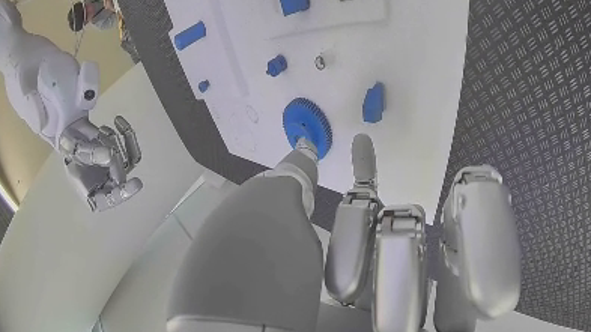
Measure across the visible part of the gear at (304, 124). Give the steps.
True size ≈ 5.4 cm
Endpoints: (283, 114), (332, 138)
Size in pixels = sqrt((332 - 283)^2 + (138 - 114)^2) = 55 px
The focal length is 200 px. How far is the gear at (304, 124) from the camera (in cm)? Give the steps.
Distance from the camera = focal length * true size / size in pixels = 200 * 5.4 / 55 = 19.6 cm
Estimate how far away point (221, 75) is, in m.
0.23
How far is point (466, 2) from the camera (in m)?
0.08
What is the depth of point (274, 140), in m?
0.26
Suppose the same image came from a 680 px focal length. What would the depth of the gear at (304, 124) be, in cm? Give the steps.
Distance from the camera = focal length * true size / size in pixels = 680 * 5.4 / 55 = 66.8 cm
